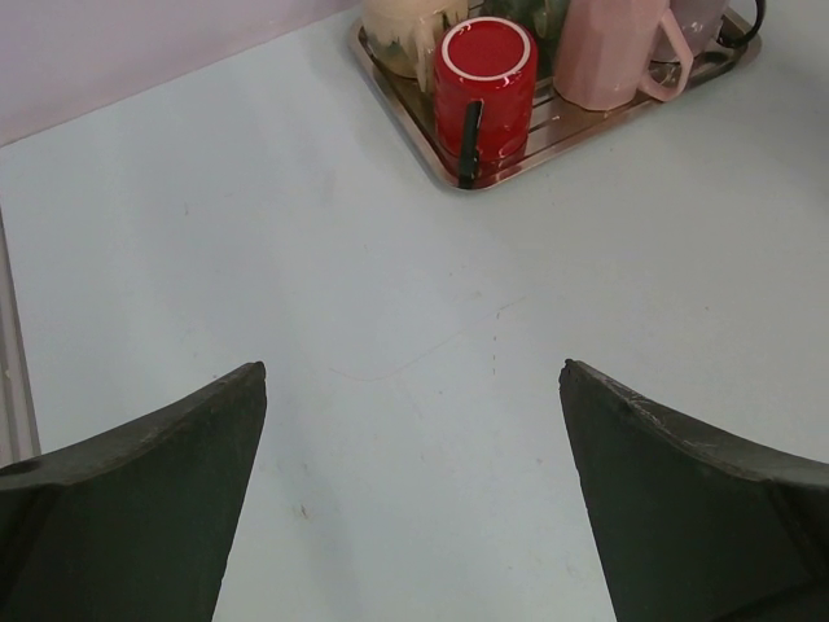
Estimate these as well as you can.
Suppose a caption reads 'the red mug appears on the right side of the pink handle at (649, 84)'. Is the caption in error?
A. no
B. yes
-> B.
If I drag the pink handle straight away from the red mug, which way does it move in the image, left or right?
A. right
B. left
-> A.
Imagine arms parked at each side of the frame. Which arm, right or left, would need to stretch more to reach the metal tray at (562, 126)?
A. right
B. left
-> B.
